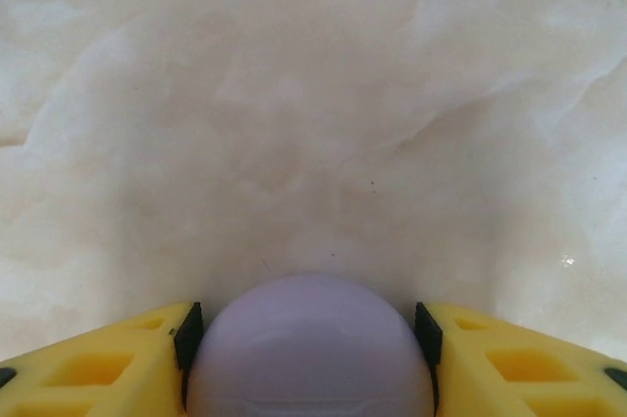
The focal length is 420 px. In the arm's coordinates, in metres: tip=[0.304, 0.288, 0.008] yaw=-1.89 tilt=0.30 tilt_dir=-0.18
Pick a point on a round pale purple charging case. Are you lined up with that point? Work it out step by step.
Round pale purple charging case: at (310, 347)
Where the gripper would land: (311, 324)
Gap right in the picture ≈ 0.001 m
Gap up in the picture ≈ 0.007 m (as if seen from straight overhead; perspective puts the point's pixel below the landing spot)
Picture right, in the arm's axes = (cos(yaw), sin(yaw)) = (cos(-1.89), sin(-1.89)) = (-0.314, -0.949)
Picture up, in the arm's axes = (-sin(yaw), cos(yaw)) = (0.949, -0.314)
Move = gap right × picture right + gap up × picture up = 0.001 × (-0.314, -0.949) + 0.007 × (0.949, -0.314) = (0.006, -0.003) m
Target = tip + move = (0.304, 0.288) + (0.006, -0.003) = (0.310, 0.285) m
Length of the move = √(0.006² + (-0.003)²) = 0.007 m
Lined up (within 0.02 m)? 0.007 < 0.02, so yes
